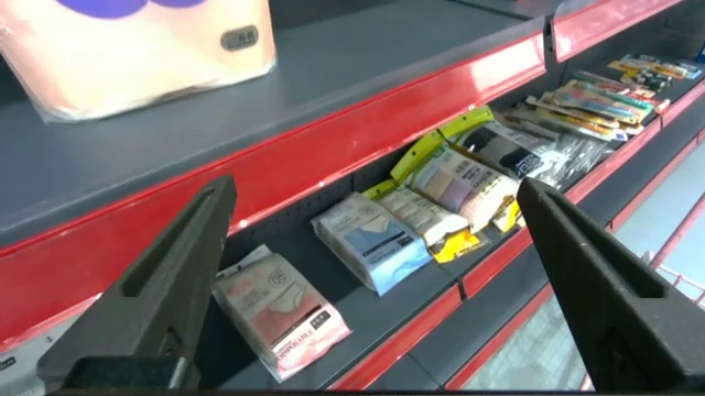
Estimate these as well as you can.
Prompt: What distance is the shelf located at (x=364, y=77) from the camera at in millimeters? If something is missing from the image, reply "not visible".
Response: 242 millimeters

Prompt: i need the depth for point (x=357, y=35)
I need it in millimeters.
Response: 315 millimeters

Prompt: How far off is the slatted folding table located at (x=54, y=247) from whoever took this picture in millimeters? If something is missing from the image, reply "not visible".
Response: not visible

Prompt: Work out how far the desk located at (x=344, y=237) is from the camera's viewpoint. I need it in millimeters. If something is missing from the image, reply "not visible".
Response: not visible

